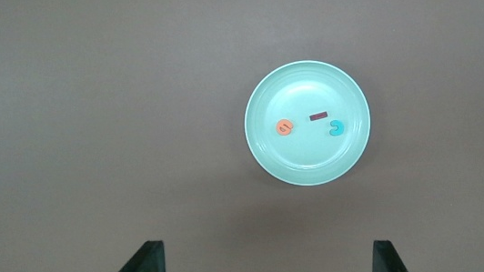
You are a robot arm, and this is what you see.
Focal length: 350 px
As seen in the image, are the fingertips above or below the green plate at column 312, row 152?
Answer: below
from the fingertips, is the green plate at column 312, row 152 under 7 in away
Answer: nope
